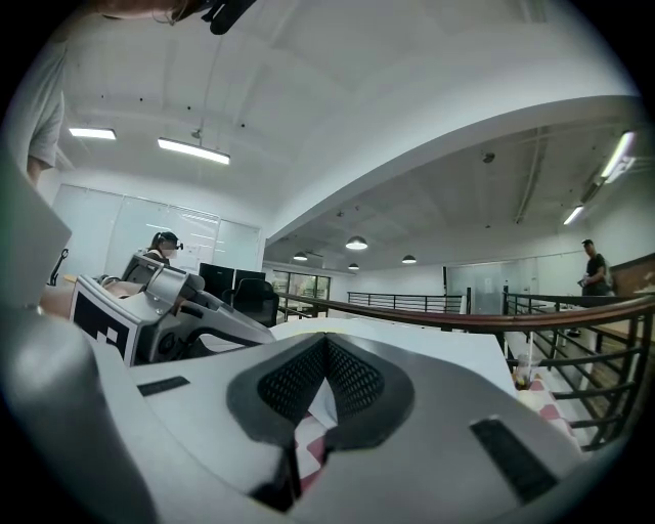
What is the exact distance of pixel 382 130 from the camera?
1244mm

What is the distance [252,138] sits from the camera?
2.325 metres

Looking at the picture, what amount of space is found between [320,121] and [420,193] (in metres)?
2.522

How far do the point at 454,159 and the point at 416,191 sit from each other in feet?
3.616

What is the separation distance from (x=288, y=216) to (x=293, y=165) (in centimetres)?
134.3

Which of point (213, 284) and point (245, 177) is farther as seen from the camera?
point (245, 177)

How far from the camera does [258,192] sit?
3.301 m

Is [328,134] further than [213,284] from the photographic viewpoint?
Yes

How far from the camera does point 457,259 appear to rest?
3.921 metres

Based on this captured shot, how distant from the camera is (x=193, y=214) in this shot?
2497 millimetres

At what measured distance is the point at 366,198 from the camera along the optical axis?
339.4cm

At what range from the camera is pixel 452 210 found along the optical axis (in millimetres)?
3293

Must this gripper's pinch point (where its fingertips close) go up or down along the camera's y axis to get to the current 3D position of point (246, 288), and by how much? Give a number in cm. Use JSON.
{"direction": "down", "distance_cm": 18.0}

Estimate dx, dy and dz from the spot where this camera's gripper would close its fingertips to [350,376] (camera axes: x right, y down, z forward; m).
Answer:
(0.019, 0.015, -0.029)

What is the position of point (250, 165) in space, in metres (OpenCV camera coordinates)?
(-1.782, -2.154, 2.953)

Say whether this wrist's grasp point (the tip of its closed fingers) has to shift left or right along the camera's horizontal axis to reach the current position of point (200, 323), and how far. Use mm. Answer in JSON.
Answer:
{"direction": "left", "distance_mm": 119}

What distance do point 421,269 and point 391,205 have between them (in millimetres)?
2729

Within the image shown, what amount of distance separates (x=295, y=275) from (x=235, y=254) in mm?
2831

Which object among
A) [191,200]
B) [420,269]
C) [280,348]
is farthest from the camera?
[420,269]

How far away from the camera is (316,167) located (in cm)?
219.8

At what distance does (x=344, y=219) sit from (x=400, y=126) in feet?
10.884

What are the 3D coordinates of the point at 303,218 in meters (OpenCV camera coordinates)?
(-0.398, -0.652, 2.333)

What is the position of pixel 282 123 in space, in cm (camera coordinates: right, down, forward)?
(-80.2, -238.6, 210.8)

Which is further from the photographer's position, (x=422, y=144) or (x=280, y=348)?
(x=422, y=144)

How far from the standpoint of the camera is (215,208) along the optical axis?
9.059 ft

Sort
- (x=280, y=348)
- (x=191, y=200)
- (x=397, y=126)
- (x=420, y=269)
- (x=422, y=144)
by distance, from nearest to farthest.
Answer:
1. (x=280, y=348)
2. (x=422, y=144)
3. (x=397, y=126)
4. (x=191, y=200)
5. (x=420, y=269)

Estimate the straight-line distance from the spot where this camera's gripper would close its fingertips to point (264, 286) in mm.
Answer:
1389
